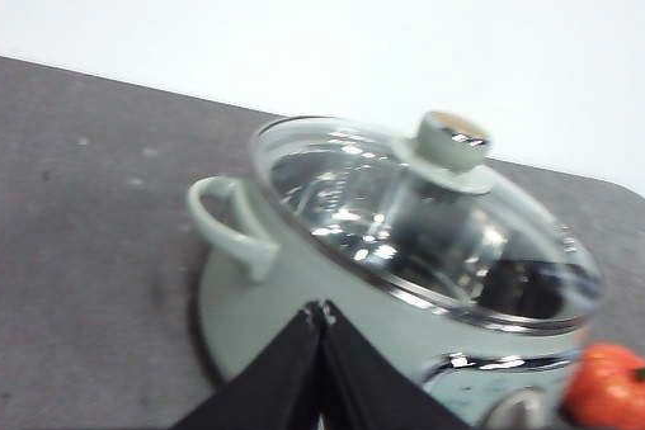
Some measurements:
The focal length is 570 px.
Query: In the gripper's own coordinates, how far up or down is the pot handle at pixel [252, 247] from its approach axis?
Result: 2.2 in down
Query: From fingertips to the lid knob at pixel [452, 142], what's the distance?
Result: ~9.0 in
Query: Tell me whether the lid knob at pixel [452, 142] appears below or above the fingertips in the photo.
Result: above
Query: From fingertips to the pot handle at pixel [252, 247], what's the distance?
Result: ~6.9 in
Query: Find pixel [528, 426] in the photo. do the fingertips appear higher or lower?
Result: higher
